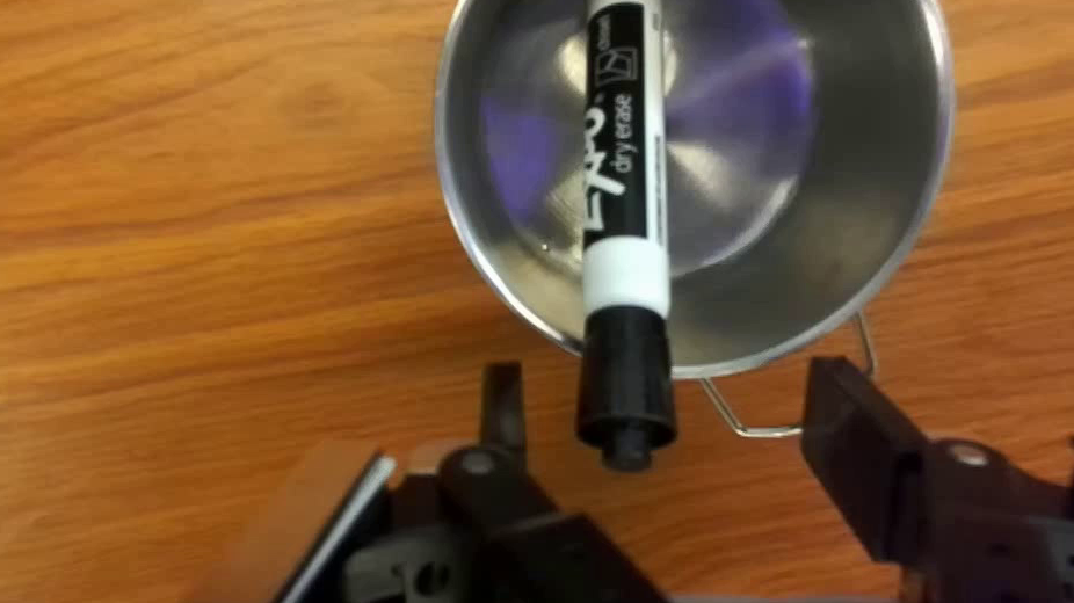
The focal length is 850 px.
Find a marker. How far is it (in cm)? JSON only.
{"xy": [625, 138], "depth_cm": 16.8}
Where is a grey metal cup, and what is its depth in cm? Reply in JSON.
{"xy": [877, 115], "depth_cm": 17.6}
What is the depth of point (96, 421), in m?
0.246
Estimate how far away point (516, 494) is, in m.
0.114
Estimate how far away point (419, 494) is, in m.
0.123
